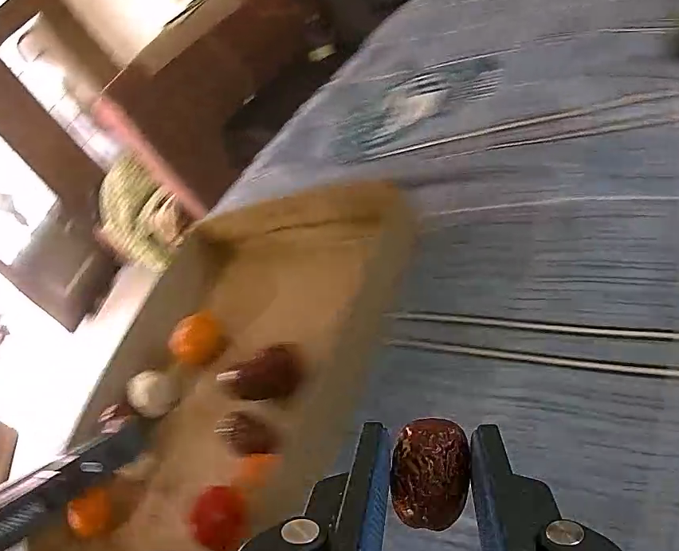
Seen from the camera, the surface at <489, 376> lies at a depth of 192mm.
The Euclidean distance from the surface at <634, 227> to the wrinkled red date located at <429, 472> measures 154mm.
Of the tray located at <311, 239> and the wrinkled red date located at <429, 472>, the one nearer the lens is the wrinkled red date.
How much farther the surface at <512, 201> is than the surface at <549, 249> from the camera: 32mm.
distance from the tray located at <311, 239> to the surface at <465, 420> is roughly 174mm
The distance between the lens and the surface at <634, 227> is 191mm.
Relative to the camera, the surface at <198, 32> sits at a depth of 1423mm.
